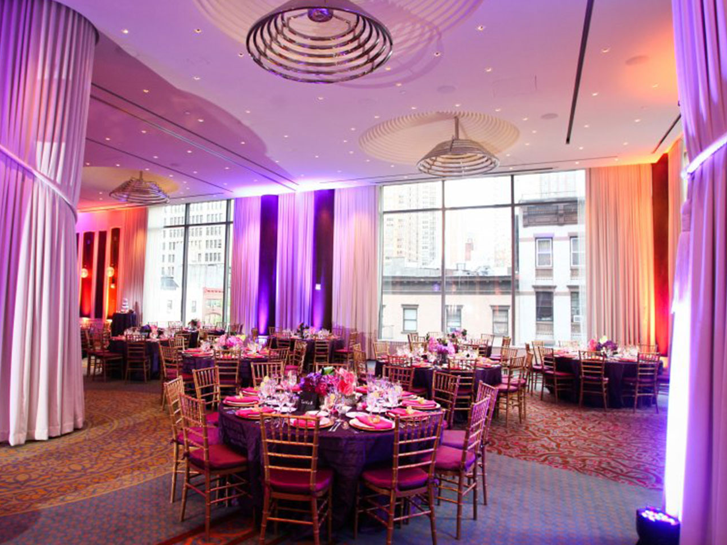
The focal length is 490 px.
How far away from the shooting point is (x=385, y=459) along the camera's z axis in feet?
12.3

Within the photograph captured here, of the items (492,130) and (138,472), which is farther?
(492,130)

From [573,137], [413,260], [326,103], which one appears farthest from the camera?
[413,260]

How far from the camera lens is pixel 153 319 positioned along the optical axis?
17.7m

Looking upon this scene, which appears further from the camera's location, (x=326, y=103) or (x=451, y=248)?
(x=451, y=248)

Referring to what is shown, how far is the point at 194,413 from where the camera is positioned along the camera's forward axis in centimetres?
384

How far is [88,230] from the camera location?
18.8 meters

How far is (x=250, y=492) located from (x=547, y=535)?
224cm

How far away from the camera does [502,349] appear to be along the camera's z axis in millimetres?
9862

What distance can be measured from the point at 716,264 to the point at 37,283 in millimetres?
6079

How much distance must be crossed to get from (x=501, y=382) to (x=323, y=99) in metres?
5.33

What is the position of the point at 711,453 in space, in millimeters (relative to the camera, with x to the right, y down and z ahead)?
(1712, 899, 2605)

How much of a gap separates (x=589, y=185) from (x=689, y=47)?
32.3ft

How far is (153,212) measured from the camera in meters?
17.8

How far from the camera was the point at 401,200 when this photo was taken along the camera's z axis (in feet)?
46.9

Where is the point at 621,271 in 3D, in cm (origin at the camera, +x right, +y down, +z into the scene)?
(584, -2, 1183)

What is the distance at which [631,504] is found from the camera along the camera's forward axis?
4529mm

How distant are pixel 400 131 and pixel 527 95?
9.66ft

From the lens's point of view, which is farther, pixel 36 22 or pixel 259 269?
pixel 259 269

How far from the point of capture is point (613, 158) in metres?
11.3

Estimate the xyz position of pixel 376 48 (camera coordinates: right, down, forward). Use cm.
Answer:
(14, -284, 624)

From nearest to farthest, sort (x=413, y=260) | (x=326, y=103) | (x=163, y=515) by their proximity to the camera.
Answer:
(x=163, y=515)
(x=326, y=103)
(x=413, y=260)

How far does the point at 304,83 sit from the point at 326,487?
6.00m
